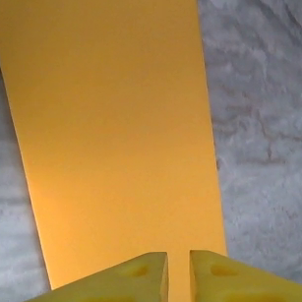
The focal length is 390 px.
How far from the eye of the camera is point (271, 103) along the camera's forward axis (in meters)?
0.227

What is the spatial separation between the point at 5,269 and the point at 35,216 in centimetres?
2.1

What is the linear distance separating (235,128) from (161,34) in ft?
0.231

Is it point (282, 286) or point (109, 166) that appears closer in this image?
point (282, 286)

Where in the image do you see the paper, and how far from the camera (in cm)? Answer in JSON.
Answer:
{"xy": [108, 106], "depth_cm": 15.7}

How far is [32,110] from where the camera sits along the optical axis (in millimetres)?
140

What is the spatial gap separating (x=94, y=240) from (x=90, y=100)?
0.188ft

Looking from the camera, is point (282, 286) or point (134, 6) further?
point (134, 6)

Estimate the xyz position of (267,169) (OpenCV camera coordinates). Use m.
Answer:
(0.071, 0.011, 0.232)

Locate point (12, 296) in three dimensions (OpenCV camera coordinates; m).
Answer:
(-0.050, 0.053, 0.146)

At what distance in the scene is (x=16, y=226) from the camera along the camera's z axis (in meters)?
0.143

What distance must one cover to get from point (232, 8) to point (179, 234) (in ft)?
0.390

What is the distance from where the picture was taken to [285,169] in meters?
0.244

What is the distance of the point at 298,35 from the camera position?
235 millimetres

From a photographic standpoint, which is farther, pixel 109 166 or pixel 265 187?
pixel 265 187

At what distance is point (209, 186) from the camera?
0.200 m

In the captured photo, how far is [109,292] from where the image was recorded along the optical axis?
7.3cm

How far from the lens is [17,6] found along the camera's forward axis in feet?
0.425
